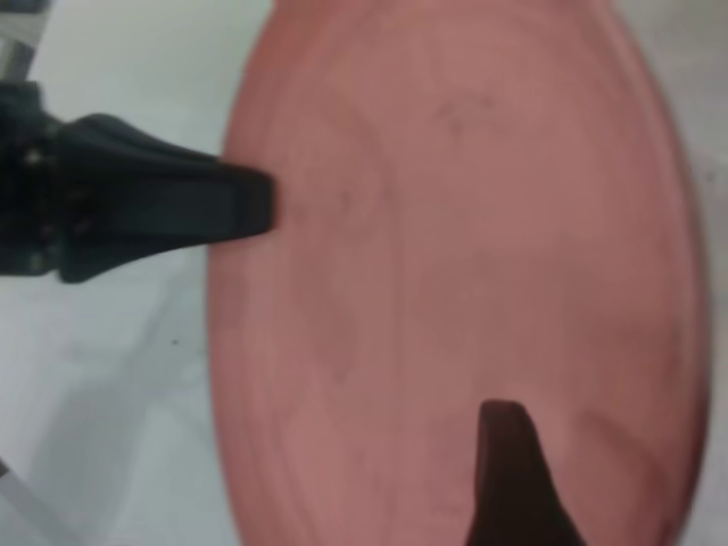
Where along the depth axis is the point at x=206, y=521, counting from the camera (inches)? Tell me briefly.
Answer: 16.1 inches from the camera.
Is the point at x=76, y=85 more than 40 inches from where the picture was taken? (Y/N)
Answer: N.
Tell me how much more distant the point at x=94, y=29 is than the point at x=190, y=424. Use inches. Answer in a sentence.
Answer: It's 8.3 inches farther away.
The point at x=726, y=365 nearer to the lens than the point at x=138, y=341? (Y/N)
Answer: Y.
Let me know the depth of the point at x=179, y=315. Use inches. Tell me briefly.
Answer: Roughly 18.6 inches.
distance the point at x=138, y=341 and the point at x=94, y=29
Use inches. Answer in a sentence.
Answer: My estimate is 12.9 inches.
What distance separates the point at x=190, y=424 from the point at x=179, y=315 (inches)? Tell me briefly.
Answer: 3.0 inches or so.
